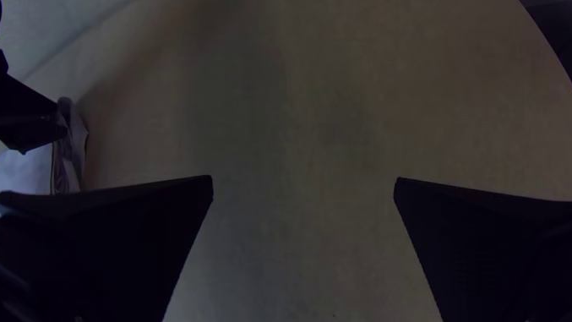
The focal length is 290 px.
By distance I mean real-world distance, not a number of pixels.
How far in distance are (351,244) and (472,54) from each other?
0.203 metres

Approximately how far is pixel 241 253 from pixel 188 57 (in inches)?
8.74

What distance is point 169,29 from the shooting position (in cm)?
33.3

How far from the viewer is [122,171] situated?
29.2cm

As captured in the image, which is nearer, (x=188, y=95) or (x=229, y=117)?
(x=229, y=117)

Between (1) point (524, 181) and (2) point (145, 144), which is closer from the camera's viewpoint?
(1) point (524, 181)

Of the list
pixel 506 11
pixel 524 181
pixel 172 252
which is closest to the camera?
pixel 172 252

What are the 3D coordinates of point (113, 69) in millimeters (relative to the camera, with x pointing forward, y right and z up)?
(347, -249, 118)

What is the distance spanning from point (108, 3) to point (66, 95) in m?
0.183

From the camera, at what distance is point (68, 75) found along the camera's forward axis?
39.1 cm

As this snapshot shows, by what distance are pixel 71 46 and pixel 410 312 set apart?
0.653m

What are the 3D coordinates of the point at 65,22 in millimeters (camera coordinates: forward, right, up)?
(402, -447, 245)

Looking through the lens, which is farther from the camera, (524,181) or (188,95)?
(188,95)

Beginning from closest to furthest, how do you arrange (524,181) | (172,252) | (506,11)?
(172,252) < (524,181) < (506,11)

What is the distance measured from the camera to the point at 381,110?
23.2 centimetres

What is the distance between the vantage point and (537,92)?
0.189m

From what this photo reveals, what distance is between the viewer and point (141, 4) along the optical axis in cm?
37.7

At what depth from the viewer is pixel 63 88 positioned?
1.261 feet

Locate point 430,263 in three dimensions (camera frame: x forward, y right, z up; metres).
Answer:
(0.082, 0.046, -0.035)

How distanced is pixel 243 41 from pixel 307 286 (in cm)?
24.7

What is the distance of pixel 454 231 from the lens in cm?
6.8

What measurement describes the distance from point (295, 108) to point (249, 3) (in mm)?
156

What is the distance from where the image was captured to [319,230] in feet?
0.729
